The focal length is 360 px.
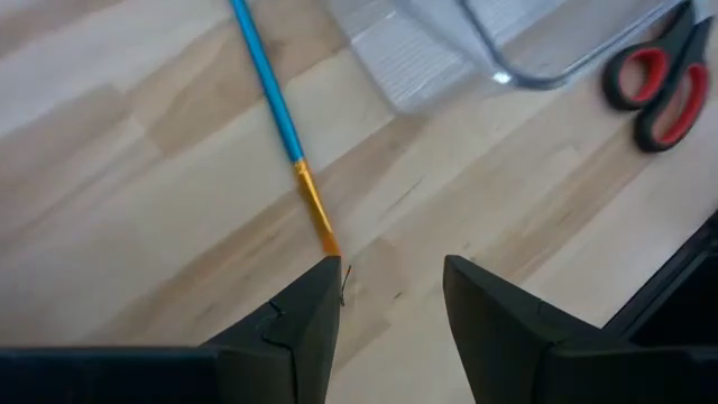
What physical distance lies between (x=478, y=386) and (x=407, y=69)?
16.8 cm

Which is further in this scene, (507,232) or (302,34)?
(507,232)

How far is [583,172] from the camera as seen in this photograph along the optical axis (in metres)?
0.240

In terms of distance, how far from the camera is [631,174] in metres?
0.252

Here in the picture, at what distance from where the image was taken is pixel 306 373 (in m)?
0.065

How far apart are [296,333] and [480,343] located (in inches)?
1.72

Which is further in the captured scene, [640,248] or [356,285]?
[640,248]

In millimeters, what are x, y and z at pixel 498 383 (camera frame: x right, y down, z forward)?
(28, 36, 74)

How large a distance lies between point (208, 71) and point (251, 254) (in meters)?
0.091

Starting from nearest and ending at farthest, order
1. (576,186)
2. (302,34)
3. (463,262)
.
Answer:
1. (463,262)
2. (302,34)
3. (576,186)

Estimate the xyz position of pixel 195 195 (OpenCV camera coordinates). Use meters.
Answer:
(-0.079, -0.005, 0.171)

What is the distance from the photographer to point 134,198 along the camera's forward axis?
6.45 inches

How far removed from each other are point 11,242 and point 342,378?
16.1 cm

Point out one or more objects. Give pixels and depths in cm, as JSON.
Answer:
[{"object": "blue brush", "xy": [273, 107], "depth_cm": 18.0}]

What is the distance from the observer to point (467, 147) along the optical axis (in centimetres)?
21.4

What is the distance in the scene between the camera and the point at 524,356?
0.064 m

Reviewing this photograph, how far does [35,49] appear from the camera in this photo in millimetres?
153

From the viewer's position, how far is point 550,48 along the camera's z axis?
0.232 m
